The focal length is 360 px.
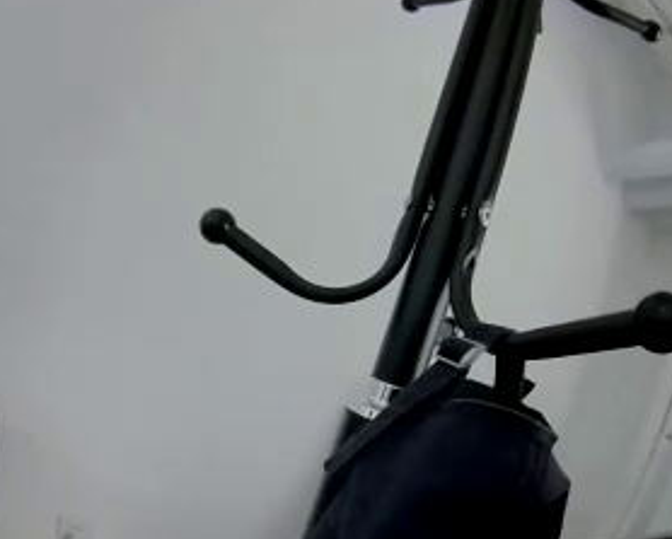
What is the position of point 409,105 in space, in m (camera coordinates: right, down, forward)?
(0.189, -0.440, 0.983)

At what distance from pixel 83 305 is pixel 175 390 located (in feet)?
0.875

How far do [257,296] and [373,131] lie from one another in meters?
0.497

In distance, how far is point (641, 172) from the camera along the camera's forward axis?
125.2 centimetres

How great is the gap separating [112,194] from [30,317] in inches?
12.09

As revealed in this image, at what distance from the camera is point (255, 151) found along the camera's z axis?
833 mm

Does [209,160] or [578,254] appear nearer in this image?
[209,160]

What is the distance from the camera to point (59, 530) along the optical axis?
583 mm

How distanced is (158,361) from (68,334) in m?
0.200

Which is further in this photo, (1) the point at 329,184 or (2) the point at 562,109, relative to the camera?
(2) the point at 562,109

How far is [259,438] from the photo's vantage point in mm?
783

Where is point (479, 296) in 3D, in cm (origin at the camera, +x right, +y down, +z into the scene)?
(42.3, 6.4, 105.0)

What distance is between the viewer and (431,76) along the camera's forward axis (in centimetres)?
101.6

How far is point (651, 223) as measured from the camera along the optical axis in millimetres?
1394

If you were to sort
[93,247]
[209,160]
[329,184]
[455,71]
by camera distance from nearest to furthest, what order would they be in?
[455,71]
[93,247]
[209,160]
[329,184]

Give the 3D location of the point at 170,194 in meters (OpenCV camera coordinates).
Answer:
(-0.344, -0.171, 0.764)

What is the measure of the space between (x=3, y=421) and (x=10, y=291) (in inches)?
11.25

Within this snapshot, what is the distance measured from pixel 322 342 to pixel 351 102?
0.592 metres

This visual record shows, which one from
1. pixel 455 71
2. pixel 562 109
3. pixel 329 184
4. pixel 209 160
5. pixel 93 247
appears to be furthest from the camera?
pixel 562 109

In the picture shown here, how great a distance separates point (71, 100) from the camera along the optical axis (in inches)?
27.72

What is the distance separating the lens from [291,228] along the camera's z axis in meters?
0.850

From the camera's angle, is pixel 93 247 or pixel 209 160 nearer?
pixel 93 247

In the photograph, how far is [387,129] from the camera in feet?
3.131
